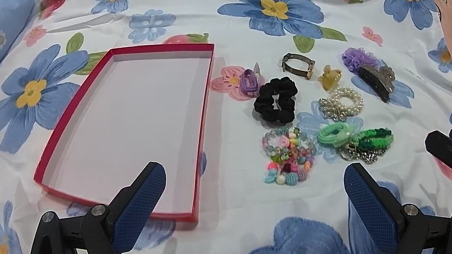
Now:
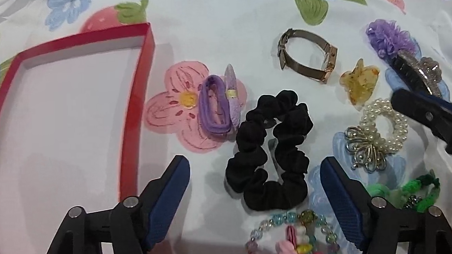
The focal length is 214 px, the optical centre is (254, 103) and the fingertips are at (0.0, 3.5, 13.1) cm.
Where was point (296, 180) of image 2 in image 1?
[287, 108]
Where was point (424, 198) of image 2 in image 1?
[379, 141]
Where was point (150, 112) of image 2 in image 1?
[213, 84]
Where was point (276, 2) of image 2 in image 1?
[282, 40]
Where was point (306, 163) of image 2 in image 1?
[293, 104]
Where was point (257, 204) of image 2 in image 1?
[268, 117]
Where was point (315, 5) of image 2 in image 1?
[305, 41]
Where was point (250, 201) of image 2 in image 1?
[264, 115]
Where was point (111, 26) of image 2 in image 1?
[187, 43]
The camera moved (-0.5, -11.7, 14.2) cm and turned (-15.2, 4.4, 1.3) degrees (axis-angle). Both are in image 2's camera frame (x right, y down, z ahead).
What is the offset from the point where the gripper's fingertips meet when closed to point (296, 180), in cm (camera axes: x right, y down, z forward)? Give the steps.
Match in image 1: (287, 108)
Lens distortion: small
Without the rotation = (287, 108) rotated by (15.2, -4.4, -1.3) degrees = (270, 50)
Shift in y = 50 - 180 = -130 px
Pixels from centre = 50 - 103 = -53 px
Depth = (focal length · move down - pixels from centre · move ahead) / shift = (214 · (-11.7) - (-53) · 14.2) / (-130) = (-2503.8 - (-752.6)) / (-130) = -1751.2 / (-130) = 13.5 cm
Right of the camera ≈ 2.8 cm
Down from the camera ≈ 5.2 cm
Offset = (right, down, depth) - fingertips = (2.8, 5.2, 13.5) - (0.0, 3.5, 13.1) = (2.8, 1.7, 0.4) cm
Between the fingers? maybe
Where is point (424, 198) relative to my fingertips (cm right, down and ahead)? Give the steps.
Match in image 1: (379, 141)
Lens distortion: too large to triangulate
Depth by eye ≈ 14.5 cm
Right of the camera ≈ 16.7 cm
Down from the camera ≈ 9.4 cm
Offset = (right, down, depth) - fingertips = (16.7, 9.4, 14.5) - (0.0, 3.5, 13.1) = (16.7, 5.9, 1.4) cm
Between the fingers? no
